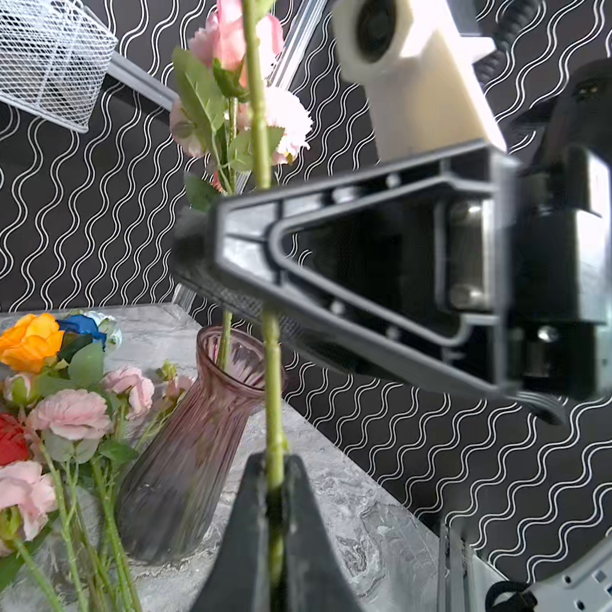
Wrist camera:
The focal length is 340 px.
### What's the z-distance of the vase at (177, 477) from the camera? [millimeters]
Roughly 326mm from the viewpoint.

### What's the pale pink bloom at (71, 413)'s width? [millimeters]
My estimate is 45mm.

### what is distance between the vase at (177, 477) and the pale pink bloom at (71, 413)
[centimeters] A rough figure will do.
Roughly 12cm.

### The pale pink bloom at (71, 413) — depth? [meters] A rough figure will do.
That's 0.33m.

